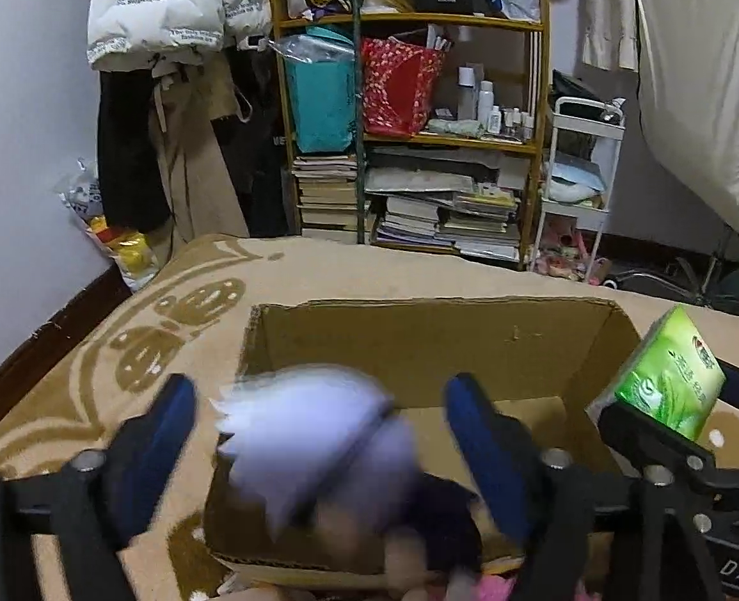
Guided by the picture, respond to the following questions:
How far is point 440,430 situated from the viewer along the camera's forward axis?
0.936 ft

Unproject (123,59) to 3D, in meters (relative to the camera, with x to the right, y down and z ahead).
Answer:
(-0.472, -0.472, 0.555)

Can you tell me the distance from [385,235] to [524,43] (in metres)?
0.744

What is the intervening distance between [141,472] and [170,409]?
0.023 meters

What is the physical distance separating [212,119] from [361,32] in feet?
1.501

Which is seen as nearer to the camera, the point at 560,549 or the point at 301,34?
the point at 560,549

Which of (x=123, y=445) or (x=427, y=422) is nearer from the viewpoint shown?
(x=123, y=445)

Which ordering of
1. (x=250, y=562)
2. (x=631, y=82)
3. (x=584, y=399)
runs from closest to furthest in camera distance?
(x=250, y=562) → (x=584, y=399) → (x=631, y=82)

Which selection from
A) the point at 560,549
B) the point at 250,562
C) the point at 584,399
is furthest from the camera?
the point at 584,399

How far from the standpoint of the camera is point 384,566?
12.3 cm

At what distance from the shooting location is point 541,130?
86.6 cm

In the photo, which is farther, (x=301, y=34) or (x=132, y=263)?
(x=132, y=263)

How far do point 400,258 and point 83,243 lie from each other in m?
1.027

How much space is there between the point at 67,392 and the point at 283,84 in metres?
0.871

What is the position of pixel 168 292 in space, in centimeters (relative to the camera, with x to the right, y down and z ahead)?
(-25.5, -0.8, 45.8)

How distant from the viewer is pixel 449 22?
0.763 m

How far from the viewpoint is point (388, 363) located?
0.849 ft

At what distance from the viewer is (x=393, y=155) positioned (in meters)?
1.053

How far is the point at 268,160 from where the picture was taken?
1.082 meters

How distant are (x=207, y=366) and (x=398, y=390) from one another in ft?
0.587

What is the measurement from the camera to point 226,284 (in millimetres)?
462

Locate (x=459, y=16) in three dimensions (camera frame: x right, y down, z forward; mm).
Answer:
(237, -659, 741)

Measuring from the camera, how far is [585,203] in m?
0.919
